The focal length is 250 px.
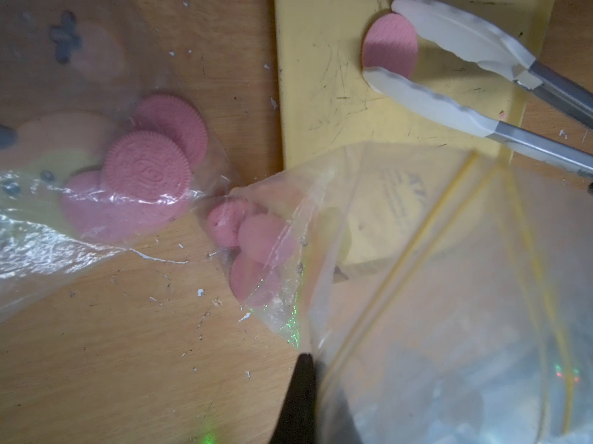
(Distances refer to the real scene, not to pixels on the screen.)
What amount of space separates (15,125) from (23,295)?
102mm

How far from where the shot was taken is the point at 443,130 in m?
0.214

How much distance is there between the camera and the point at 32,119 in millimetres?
143

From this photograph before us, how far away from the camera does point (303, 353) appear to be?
0.266ft

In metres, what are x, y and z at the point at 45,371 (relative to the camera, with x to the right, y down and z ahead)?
(-0.187, 0.105, 0.194)

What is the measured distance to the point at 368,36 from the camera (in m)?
0.170

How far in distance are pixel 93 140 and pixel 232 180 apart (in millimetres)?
81

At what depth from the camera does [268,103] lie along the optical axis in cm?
17.2

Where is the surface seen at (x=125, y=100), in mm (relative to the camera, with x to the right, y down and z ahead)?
(-100, -67, 151)

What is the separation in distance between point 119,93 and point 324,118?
5.01 inches

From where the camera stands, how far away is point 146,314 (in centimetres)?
20.1

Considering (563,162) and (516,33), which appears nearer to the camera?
(563,162)

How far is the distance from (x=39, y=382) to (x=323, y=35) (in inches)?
12.28

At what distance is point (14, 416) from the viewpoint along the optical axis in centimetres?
19.9

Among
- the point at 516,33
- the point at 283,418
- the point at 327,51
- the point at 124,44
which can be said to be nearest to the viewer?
the point at 283,418

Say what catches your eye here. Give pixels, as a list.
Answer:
- clear resealable bag (446, 269)

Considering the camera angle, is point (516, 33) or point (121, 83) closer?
point (121, 83)

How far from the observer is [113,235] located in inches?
6.53
